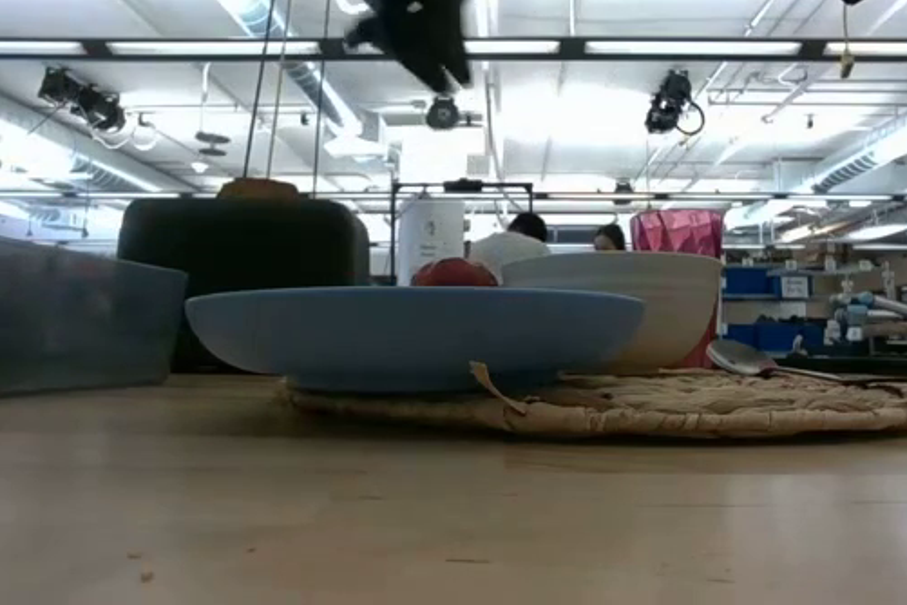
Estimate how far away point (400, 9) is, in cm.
51.2
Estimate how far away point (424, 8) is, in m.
0.453
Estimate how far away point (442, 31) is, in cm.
47.8
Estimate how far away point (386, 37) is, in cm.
51.8
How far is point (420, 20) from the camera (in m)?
0.467
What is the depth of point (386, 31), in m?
0.515
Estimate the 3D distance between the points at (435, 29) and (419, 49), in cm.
5.8
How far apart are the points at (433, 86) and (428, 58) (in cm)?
2.5
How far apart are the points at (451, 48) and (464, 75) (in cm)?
2.4
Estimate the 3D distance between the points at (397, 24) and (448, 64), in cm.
6.9
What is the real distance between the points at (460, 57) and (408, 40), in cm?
6.0
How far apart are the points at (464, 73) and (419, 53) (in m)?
0.055
